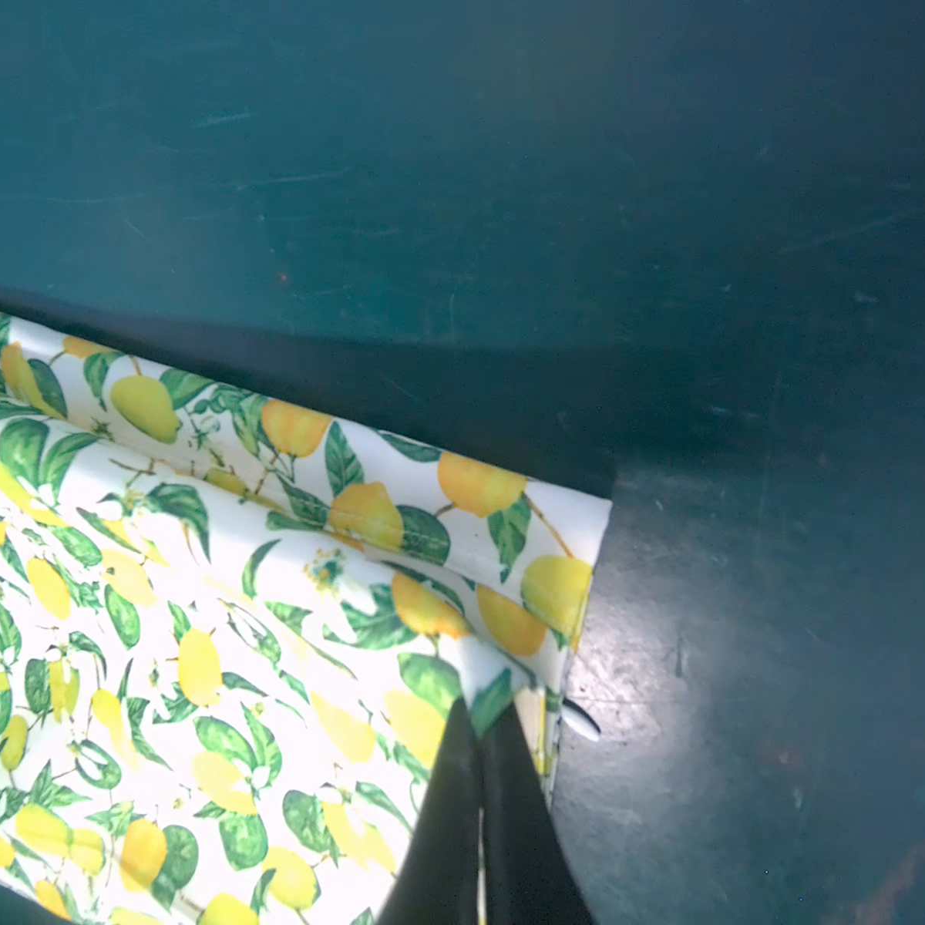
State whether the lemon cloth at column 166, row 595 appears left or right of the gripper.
Left
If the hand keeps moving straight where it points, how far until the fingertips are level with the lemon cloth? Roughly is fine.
0.06 m
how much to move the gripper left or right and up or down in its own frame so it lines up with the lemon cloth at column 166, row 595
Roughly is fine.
Left by 0.09 m and down by 0.03 m
